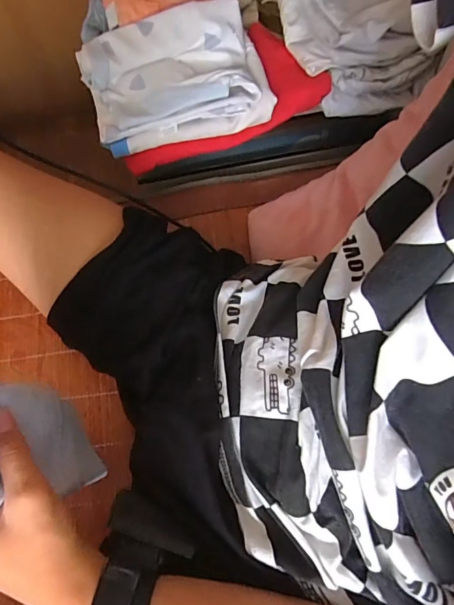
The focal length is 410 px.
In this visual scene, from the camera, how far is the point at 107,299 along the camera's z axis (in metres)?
0.419

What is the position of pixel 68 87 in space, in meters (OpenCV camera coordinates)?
(-0.621, -0.841, 1.553)

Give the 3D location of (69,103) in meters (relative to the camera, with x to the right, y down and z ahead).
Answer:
(-0.633, -0.801, 1.599)

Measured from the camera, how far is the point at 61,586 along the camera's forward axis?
0.264 m

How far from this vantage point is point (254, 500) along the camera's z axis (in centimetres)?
32.3

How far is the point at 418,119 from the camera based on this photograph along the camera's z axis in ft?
1.572

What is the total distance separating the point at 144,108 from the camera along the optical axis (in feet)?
1.740

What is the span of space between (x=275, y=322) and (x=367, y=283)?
110 mm

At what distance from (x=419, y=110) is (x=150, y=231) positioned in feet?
1.095

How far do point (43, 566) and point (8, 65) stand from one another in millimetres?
1687

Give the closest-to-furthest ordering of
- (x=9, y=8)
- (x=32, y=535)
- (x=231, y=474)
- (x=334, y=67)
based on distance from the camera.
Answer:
(x=32, y=535), (x=231, y=474), (x=334, y=67), (x=9, y=8)

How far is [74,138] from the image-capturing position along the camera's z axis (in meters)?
1.700

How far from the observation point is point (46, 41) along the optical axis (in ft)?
4.594

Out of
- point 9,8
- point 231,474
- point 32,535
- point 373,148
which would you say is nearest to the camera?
point 32,535

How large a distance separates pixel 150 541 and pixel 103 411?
21.7cm

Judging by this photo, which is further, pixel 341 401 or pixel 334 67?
pixel 334 67

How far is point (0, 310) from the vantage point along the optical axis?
0.544 m

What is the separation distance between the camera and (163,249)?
442 millimetres

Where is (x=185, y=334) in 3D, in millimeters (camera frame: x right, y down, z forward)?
(-42, 31, 402)

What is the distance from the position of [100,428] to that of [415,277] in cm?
39.6

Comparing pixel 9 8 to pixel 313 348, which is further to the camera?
pixel 9 8

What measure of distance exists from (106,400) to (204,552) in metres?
0.239

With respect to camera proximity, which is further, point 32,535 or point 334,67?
point 334,67
